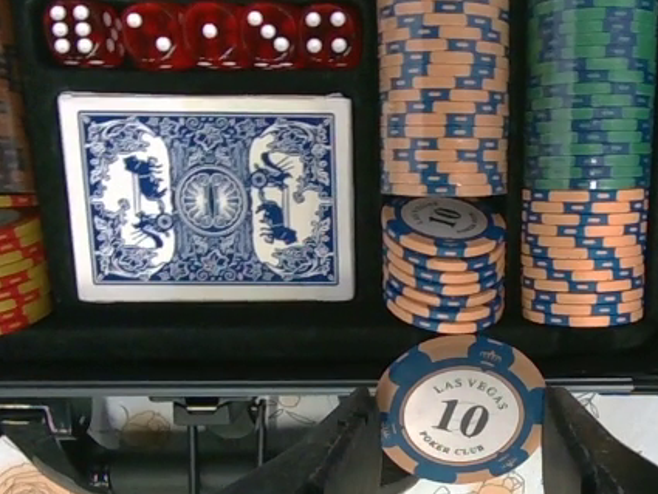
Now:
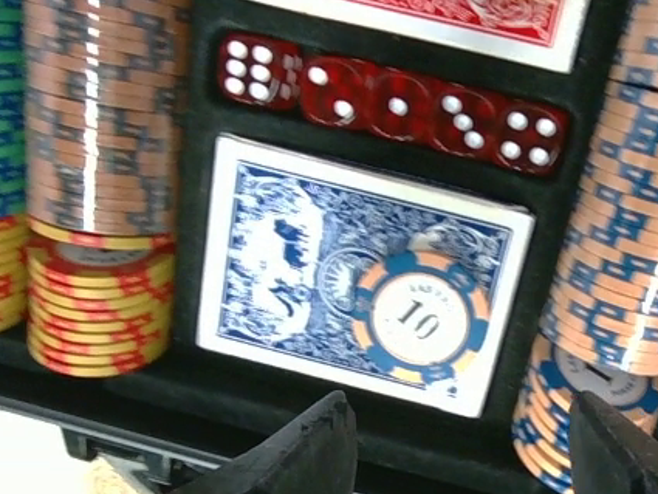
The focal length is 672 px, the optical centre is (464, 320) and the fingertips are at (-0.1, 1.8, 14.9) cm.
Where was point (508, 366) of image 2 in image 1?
[365, 240]
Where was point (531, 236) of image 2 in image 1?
[352, 115]
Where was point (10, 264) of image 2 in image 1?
out of view
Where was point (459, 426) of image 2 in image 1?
[337, 307]
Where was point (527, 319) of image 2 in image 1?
[368, 192]
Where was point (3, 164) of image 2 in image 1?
out of view
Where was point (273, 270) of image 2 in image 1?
[133, 206]
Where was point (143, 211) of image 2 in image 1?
out of view
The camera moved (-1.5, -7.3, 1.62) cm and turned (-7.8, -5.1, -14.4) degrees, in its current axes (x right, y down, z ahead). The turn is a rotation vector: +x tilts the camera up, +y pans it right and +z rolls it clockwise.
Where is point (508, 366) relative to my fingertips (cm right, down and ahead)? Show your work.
Same point in image 1: (365, 240)
Lens distortion: small
With the camera's turn undone = (365, 240) rotated by (7.8, 5.1, 14.4) degrees = (458, 132)
Disparity in y = 132 - 366 = -234 px
Pixels from centre = 132 - 320 = -188 px
Depth = (focal length × move down - pixels from centre × move ahead) / disparity = (672 × (-7.3) - (-188) × 1.62) / (-234) = (-4905.6 - (-304.56)) / (-234) = -4601.04 / (-234) = 19.7 cm
Right of the camera = (x - centre x) × depth / focal length = (508 - 464) × 19.7 / 672 = 1.3 cm
Down from the camera = (y - centre y) × depth / focal length = (366 - 320) × 19.7 / 672 = 1.3 cm
From the fingertips = (right, down, depth) - fingertips = (1.3, 1.3, 19.7) - (-0.1, 1.8, 14.9) = (1.4, -0.5, 4.8) cm
Between the fingers? no
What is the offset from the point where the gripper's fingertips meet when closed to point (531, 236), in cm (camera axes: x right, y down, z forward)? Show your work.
Same point in image 1: (352, 115)
Lens distortion: small
With the camera's turn undone = (352, 115) rotated by (7.8, 5.1, 14.4) degrees = (476, -2)
Disparity in y = -2 - 236 = -238 px
Pixels from centre = -2 - 320 = -322 px
Depth = (focal length × move down - pixels from centre × move ahead) / disparity = (672 × (-7.3) - (-322) × 1.62) / (-238) = (-4905.6 - (-521.64)) / (-238) = -4383.96 / (-238) = 18.4 cm
Right of the camera = (x - centre x) × depth / focal length = (531 - 464) × 18.4 / 672 = 1.8 cm
Down from the camera = (y - centre y) × depth / focal length = (236 - 320) × 18.4 / 672 = -2.3 cm
From the fingertips = (right, down, depth) - fingertips = (1.8, -2.3, 18.4) - (-0.1, 1.8, 14.9) = (1.9, -4.1, 3.5) cm
Between the fingers? no
